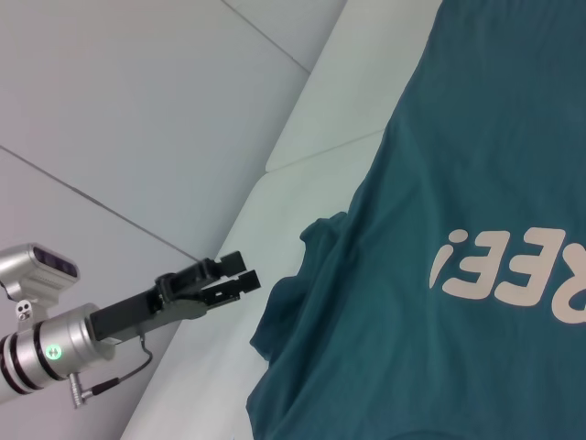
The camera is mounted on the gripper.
**Question:** which one closer to camera, the surface at [245, 240] or the surface at [303, 280]?
**Answer:** surface at [303, 280]

**Question:** Compare the surface at [81, 125] with the surface at [307, 311]: which one is closer to the camera?
**Answer:** surface at [307, 311]

**Question:** Could you estimate how far the surface at [82, 297] is from the camera, in centimetres? Just the number.
**Answer:** 81.0

**Question:** distance camera the surface at [50, 103]
(Unit: centimetres) Just the number.
**Answer:** 79.4

**Question:** Distance between the surface at [50, 103] and the surface at [307, 311] please
(Unit: centimetres) Just the number.
**Answer:** 52.8

**Question:** Less than 190 cm between the lens and the surface at [66, 396]? Write 1 for yes and 0 for no.
**Answer:** 1

